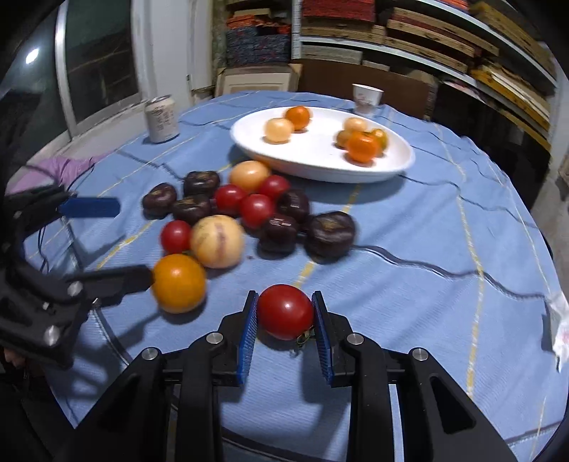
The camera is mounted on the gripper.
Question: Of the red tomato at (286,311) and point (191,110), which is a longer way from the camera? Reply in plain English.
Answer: Measured from the camera, the farther of the red tomato at (286,311) and point (191,110) is point (191,110).

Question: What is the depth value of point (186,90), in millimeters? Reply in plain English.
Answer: The distance between the lens and point (186,90) is 1164 mm.

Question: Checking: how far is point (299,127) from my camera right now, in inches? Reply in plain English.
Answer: From where the picture was taken, point (299,127) is about 12.5 in away.

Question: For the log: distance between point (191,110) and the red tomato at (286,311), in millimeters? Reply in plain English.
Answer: The vector from point (191,110) to the red tomato at (286,311) has a length of 598 mm.

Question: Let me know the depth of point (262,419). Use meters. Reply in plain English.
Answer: From where the picture was taken, point (262,419) is about 0.086 m away.

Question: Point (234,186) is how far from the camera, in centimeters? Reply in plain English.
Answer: The estimated depth of point (234,186) from the camera is 19.1 cm.

